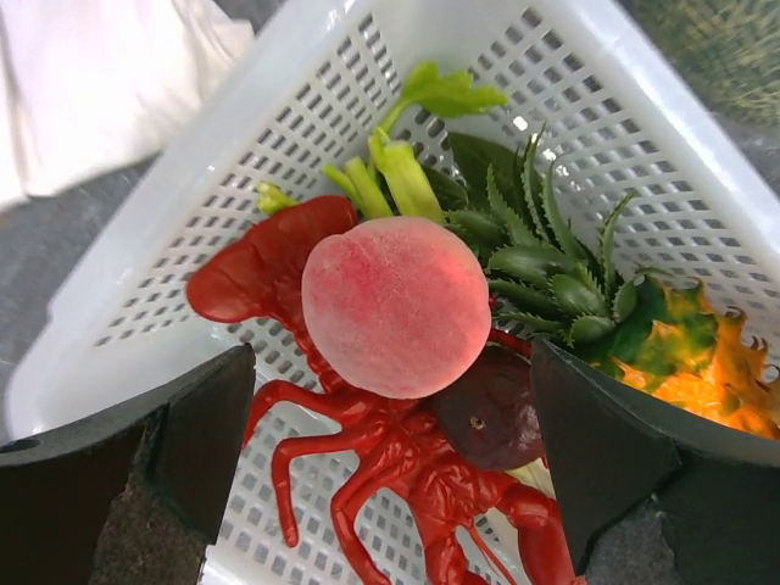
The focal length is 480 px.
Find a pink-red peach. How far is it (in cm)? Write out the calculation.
Location: (396, 311)
Endpoints: (364, 223), (431, 392)
Span in pixels = sqrt((431 - 364)^2 + (392 - 223)^2) = 182 px
Physical span: about 6.7 cm
Distance from the camera = focal length * physical span / span in pixels = 480 * 6.7 / 182 = 17.7 cm
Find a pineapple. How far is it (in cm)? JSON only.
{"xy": [651, 334], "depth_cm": 19.5}
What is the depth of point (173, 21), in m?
0.205
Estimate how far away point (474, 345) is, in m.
0.177
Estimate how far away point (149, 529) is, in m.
0.087
